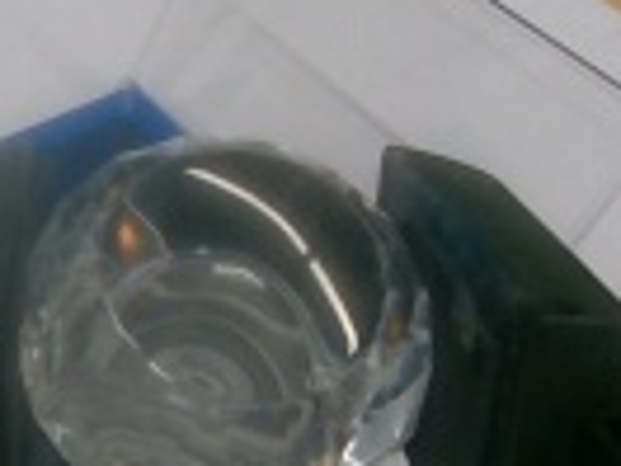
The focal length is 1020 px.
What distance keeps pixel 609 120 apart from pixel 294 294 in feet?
0.566

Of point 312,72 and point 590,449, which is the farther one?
point 312,72

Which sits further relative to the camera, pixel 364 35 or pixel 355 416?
pixel 364 35

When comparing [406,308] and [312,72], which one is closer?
[406,308]

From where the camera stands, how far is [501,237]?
9.2cm

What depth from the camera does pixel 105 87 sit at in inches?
13.34

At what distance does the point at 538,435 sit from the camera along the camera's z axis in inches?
3.29

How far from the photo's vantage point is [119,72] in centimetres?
34.6

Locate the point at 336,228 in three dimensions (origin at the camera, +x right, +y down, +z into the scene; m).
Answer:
(0.002, 0.000, 0.095)

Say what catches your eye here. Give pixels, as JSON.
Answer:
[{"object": "clear-topped stamp", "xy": [218, 303]}]

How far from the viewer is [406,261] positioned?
9.6cm

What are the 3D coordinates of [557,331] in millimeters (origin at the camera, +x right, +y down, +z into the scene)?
(18, 7, 81)

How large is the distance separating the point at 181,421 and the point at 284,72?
214 mm

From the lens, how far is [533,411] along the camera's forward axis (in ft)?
0.271

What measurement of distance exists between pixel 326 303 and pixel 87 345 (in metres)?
0.021

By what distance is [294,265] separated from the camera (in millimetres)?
93

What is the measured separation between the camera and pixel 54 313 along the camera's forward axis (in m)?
0.088

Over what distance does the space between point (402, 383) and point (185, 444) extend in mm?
19
